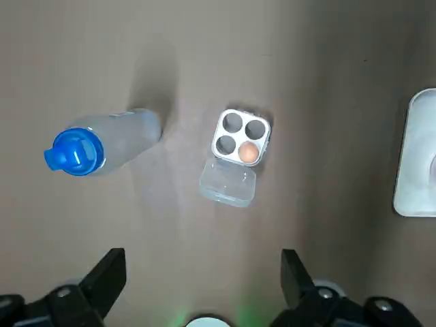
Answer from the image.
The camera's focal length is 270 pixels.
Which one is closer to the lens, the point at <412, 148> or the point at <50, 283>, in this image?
The point at <412, 148>.
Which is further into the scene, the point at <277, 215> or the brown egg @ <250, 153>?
The point at <277, 215>.
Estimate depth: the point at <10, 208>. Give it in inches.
25 in.
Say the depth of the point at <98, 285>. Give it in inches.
4 in.
